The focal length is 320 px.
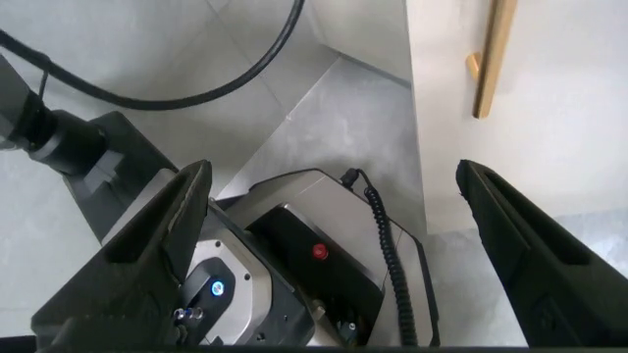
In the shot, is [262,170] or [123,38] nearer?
[123,38]

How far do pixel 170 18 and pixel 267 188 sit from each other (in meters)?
0.409

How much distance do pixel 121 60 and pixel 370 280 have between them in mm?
680

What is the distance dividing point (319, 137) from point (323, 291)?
1.494 feet

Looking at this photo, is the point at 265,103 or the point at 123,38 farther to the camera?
the point at 265,103

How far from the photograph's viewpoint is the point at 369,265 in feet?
2.376

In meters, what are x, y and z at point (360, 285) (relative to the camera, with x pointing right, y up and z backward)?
(0.103, -0.241, -0.710)

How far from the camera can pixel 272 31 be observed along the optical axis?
774 millimetres

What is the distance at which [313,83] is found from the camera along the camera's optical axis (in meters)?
0.991

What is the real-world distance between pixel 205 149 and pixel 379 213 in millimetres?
501

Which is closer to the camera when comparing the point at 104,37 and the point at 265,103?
the point at 104,37

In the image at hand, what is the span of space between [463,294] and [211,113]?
2.396 feet

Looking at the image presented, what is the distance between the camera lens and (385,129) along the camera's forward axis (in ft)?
2.894

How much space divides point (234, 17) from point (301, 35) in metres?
0.205

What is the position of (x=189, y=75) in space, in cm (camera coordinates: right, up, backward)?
(-27.4, 22.5, -70.1)

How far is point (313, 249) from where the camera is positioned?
0.737 m

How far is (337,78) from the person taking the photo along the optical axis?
99.4cm

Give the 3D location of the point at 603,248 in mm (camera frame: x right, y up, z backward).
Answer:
(545, -135, -600)

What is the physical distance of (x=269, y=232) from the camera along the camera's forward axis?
2.453 ft

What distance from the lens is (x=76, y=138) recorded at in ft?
1.691

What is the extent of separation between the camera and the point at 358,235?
2.451ft
